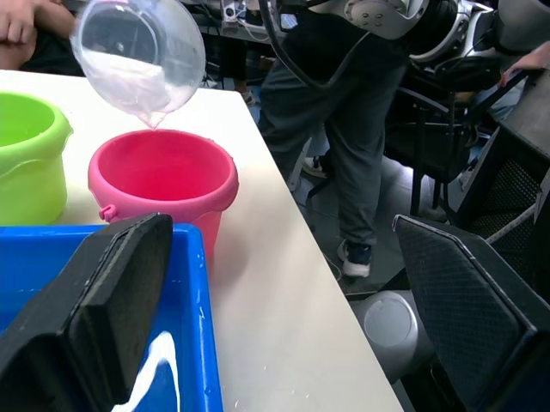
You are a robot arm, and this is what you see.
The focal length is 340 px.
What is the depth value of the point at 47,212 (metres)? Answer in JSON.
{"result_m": 0.275}
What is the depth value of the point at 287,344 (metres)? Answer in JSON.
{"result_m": 0.239}
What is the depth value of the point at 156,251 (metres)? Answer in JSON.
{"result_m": 0.083}
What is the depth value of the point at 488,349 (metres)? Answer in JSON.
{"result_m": 0.062}
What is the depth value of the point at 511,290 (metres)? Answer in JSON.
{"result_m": 0.060}
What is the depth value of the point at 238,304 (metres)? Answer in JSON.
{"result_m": 0.260}
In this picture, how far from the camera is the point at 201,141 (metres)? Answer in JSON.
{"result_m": 0.269}
